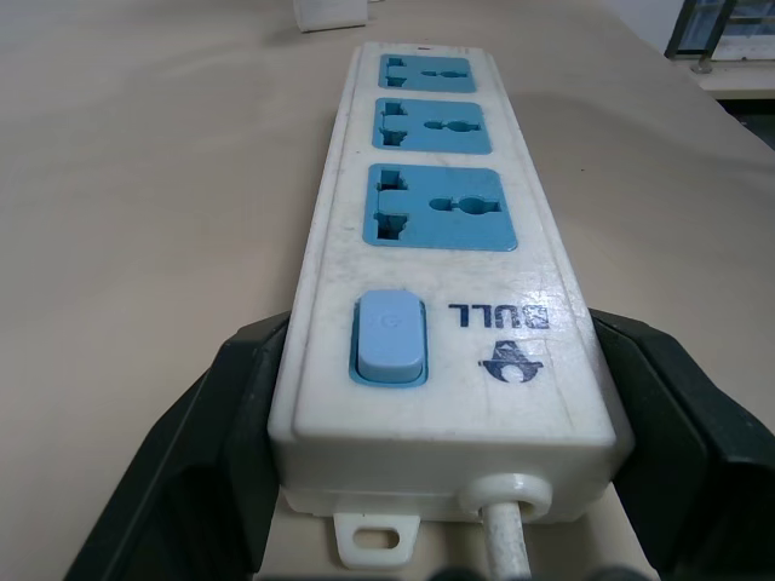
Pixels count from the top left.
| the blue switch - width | 11 millimeters |
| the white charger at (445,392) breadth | 54 millimeters |
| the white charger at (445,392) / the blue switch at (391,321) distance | 15 millimeters |
